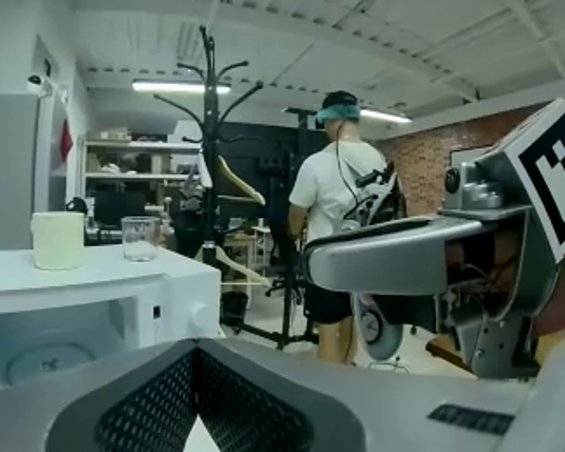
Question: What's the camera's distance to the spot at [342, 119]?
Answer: 122.9 cm

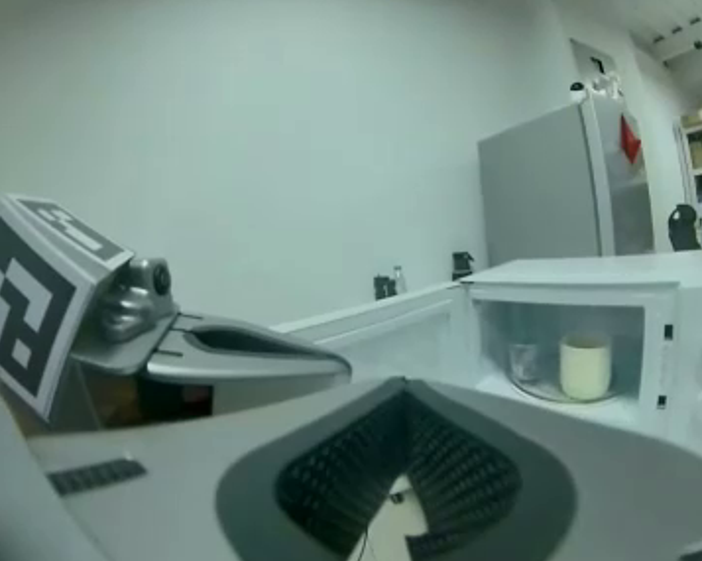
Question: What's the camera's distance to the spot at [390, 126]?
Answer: 112.8 cm

